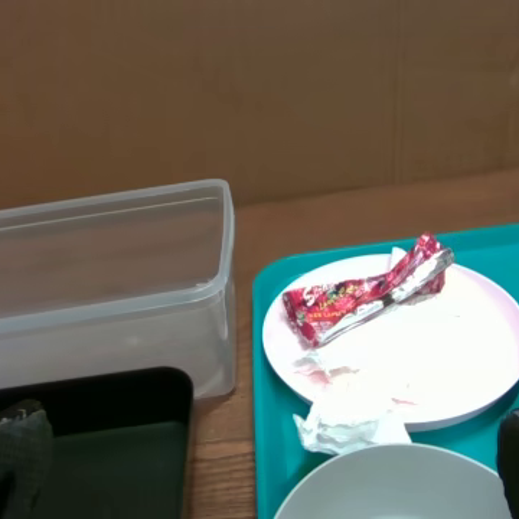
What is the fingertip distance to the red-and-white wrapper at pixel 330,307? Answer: Measured from the fingertips, the red-and-white wrapper at pixel 330,307 is 259 mm away.
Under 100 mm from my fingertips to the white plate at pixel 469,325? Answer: no
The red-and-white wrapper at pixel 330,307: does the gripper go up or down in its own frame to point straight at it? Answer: In the gripper's frame, pointing straight at the red-and-white wrapper at pixel 330,307 requires the gripper to move down.
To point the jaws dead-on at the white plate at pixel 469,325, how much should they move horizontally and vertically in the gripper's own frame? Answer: The sideways and vertical offset from the gripper's axis to the white plate at pixel 469,325 is 144 mm to the right and 123 mm down.
